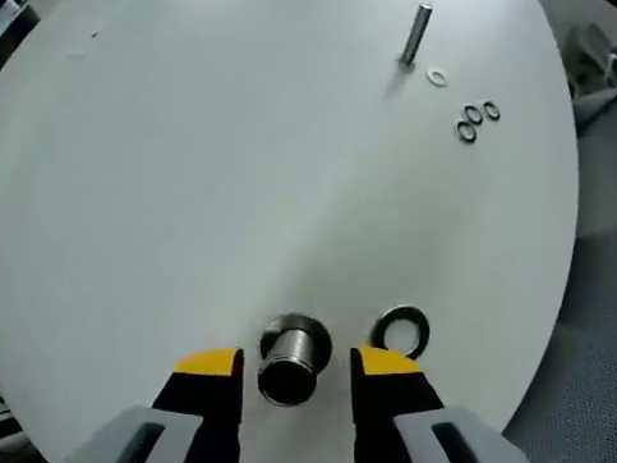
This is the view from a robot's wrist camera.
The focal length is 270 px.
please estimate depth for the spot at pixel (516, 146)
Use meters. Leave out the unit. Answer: 0.164
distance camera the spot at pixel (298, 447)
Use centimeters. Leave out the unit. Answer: 12.7
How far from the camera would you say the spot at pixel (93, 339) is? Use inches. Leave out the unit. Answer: 5.4
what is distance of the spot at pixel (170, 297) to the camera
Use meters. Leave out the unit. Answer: 0.144
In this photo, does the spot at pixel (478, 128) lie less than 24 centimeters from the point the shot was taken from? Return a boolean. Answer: True
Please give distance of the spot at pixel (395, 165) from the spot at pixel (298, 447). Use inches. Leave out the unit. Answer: 7.3
